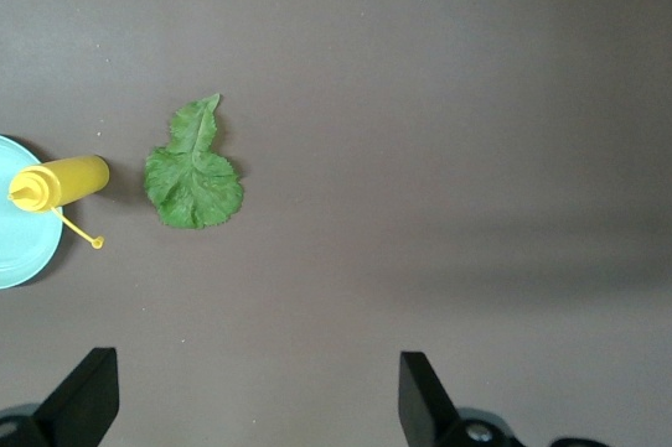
Query: Is the yellow squeeze bottle at x=45, y=186 beyond where the jaws end up after a 10 centimeters advance along their pointing direction?
Result: Yes.
Query: For alignment with the yellow squeeze bottle at x=45, y=186, is a rightward move of the end effector required?
Result: No.
Query: gripper cam: up or down to line up with the yellow squeeze bottle at x=45, y=186? Tell me briefly.
Result: Up.
